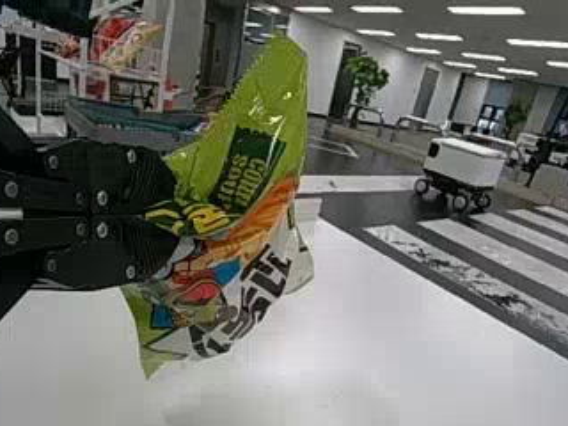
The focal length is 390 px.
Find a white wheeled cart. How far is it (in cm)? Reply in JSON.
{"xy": [464, 165], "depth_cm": 416.2}
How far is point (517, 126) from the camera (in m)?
11.798
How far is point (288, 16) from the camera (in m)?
9.324
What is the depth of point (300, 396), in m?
0.354
